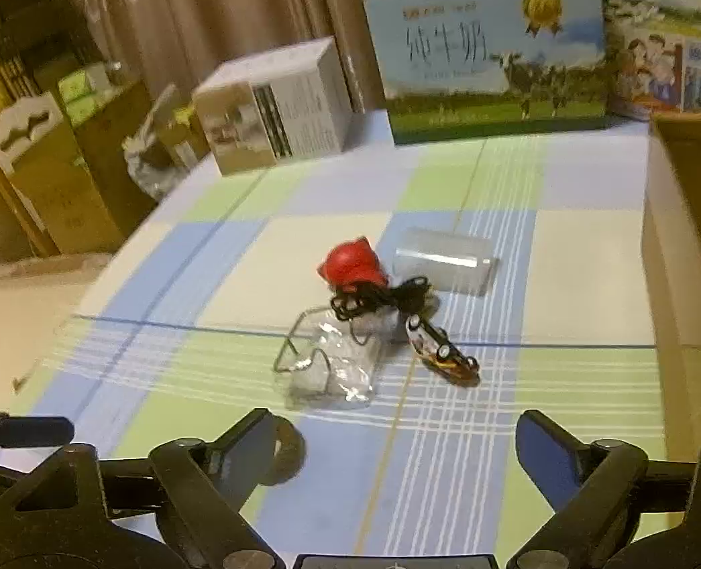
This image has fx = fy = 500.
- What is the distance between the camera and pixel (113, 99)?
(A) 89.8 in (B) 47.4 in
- B
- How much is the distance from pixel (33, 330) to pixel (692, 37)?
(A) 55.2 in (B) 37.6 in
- A
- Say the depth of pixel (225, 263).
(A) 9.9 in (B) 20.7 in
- B
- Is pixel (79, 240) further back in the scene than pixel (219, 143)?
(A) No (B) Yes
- B
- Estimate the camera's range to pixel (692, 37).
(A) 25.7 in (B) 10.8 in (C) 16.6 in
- C
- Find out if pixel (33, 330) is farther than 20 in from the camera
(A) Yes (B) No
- A
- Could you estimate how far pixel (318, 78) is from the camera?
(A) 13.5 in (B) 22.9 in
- B
